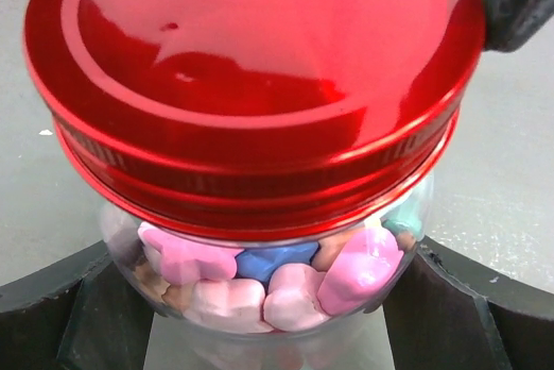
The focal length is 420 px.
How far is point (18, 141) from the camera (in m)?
0.212
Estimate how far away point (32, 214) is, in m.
0.192
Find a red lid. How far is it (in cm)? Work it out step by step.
Pixel: (252, 76)
Endpoints: (33, 76), (469, 76)
Apparent span = 469 - 33 = 436 px
Physical span ≈ 5.5 cm
Depth = focal length × physical span / apparent span = 420 × 5.5 / 436 = 5.3 cm
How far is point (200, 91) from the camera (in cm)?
5.2
